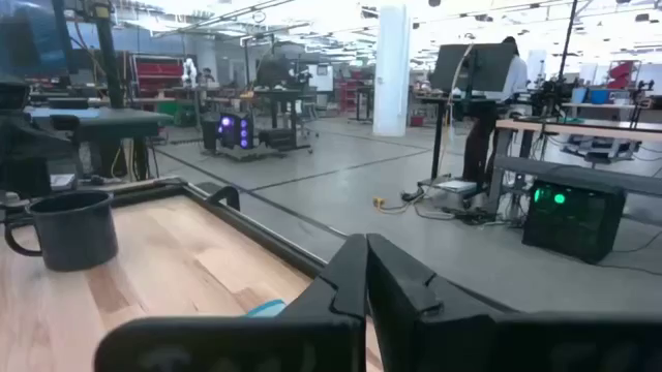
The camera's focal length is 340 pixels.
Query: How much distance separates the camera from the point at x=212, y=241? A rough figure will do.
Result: 0.5 m
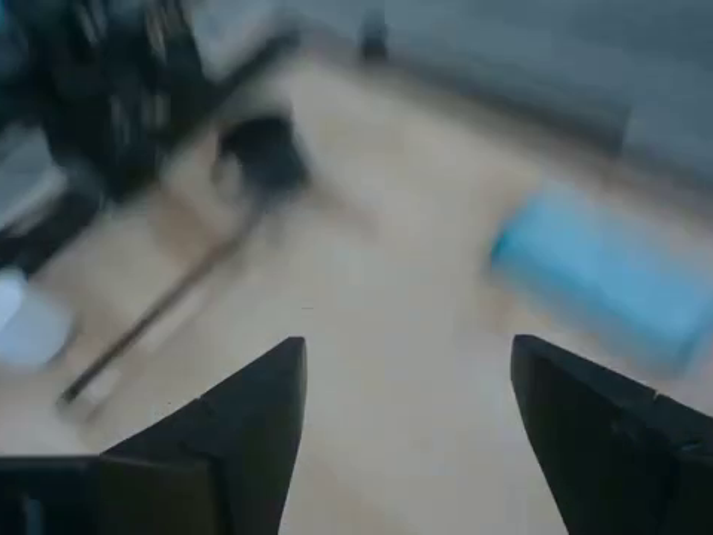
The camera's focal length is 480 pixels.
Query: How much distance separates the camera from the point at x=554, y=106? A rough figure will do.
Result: 0.6 m
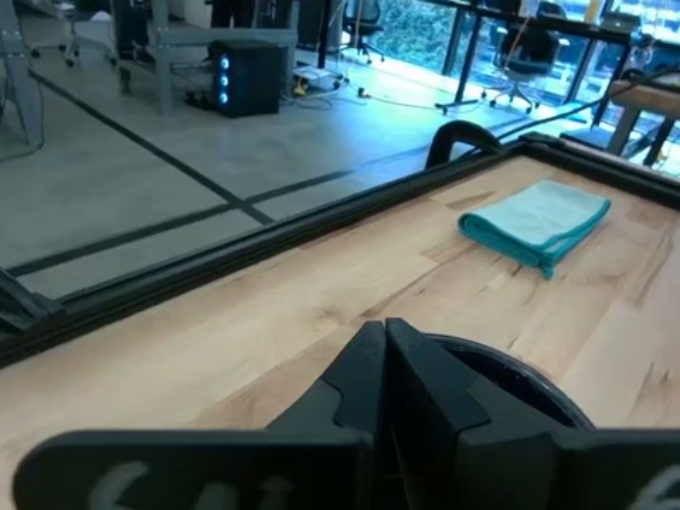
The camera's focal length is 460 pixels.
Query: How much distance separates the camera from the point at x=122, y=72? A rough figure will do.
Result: 3.5 m
